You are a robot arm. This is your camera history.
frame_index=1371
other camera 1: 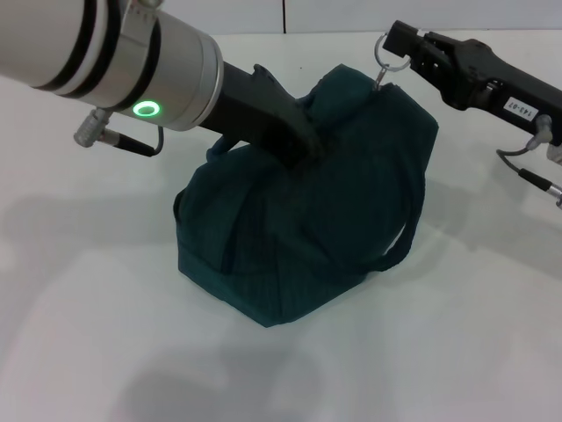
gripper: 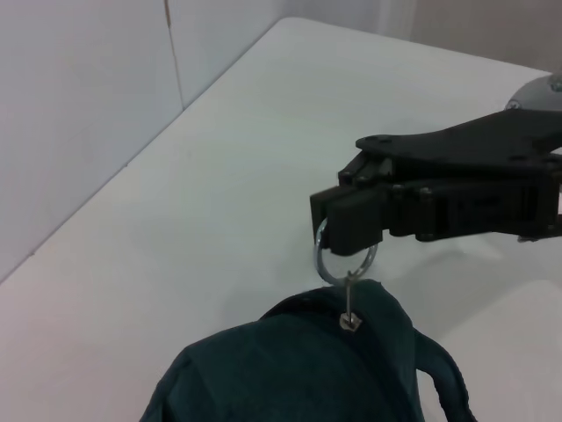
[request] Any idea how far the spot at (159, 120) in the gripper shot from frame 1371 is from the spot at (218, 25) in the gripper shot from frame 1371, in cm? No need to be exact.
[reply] 13 cm
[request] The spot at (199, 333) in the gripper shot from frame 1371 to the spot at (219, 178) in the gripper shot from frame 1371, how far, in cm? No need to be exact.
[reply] 18 cm
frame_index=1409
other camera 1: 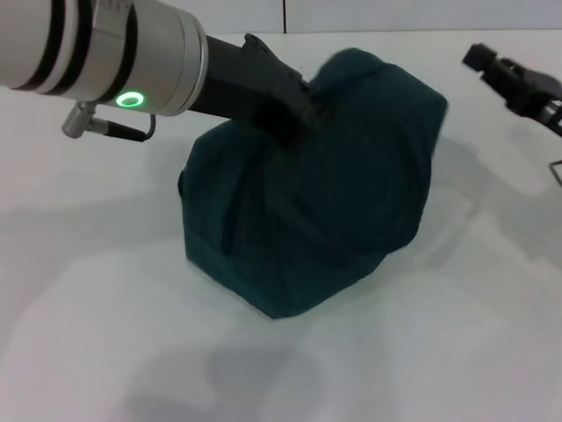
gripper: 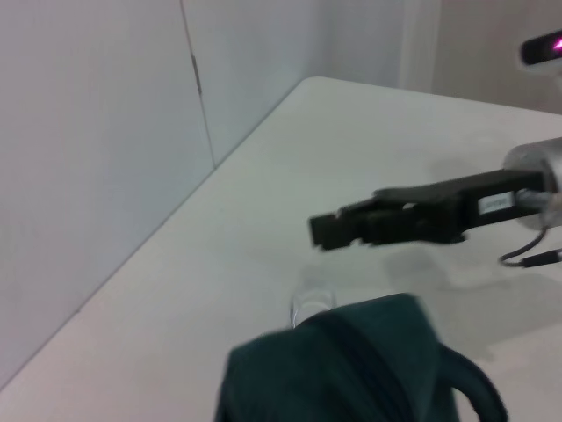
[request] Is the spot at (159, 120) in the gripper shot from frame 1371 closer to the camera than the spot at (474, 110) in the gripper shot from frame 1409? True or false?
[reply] true
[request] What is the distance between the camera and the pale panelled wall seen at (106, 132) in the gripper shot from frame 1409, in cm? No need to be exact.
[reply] 47 cm
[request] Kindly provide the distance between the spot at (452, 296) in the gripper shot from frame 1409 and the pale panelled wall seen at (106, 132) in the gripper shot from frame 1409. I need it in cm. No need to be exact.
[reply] 34 cm
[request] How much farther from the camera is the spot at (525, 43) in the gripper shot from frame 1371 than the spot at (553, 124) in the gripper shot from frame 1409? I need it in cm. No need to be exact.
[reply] 36 cm
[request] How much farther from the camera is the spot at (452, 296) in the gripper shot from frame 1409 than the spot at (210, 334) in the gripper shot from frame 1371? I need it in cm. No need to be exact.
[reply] 7 cm
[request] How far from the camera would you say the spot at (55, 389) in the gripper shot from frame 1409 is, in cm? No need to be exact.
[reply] 45 cm
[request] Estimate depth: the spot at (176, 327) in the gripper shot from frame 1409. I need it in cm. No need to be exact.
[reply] 49 cm
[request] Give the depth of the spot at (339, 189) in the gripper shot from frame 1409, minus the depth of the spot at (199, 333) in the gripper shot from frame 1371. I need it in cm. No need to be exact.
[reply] 19 cm
